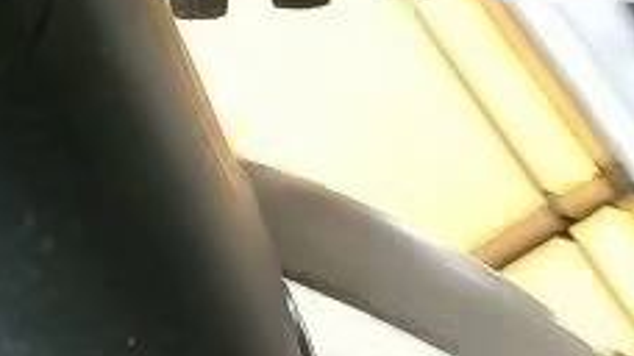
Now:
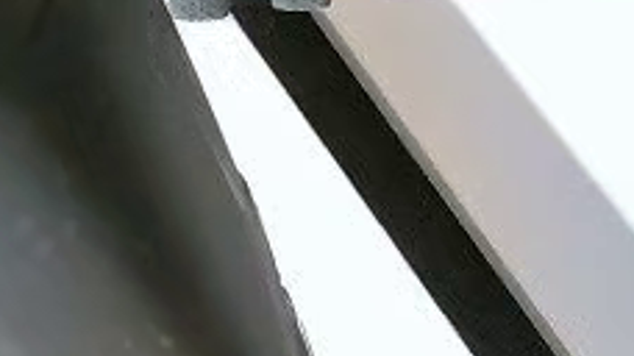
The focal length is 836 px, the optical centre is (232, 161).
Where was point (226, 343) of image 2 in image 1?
on the gripper
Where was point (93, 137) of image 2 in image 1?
on the gripper
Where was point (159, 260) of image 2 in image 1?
on the gripper
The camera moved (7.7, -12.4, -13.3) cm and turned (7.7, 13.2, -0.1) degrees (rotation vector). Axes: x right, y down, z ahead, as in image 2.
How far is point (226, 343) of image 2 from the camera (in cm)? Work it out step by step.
Same point in image 1: it moves with the camera, so can't triangulate
Estimated depth ≈ 8.0 cm
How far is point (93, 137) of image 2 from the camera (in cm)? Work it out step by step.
Same point in image 1: it moves with the camera, so can't triangulate
Estimated depth ≈ 6.3 cm
